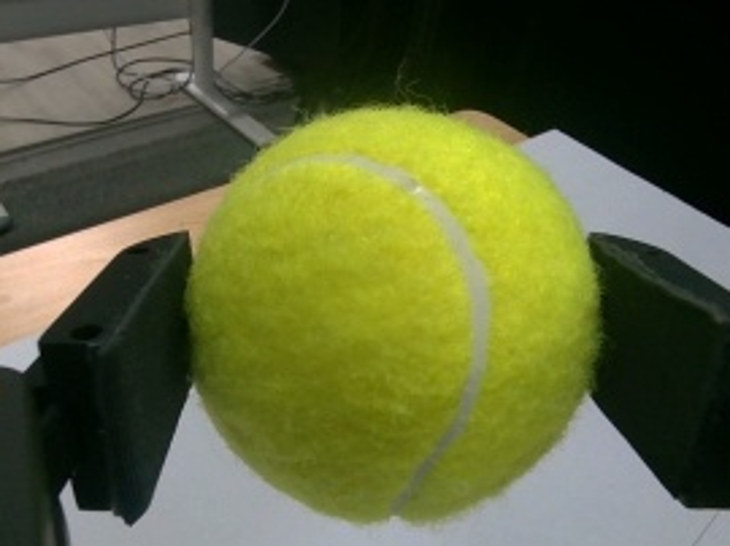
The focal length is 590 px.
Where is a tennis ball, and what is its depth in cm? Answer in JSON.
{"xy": [393, 295], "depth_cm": 8.1}
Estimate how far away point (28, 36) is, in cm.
149.6
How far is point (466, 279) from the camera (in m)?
0.081
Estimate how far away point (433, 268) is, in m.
0.080
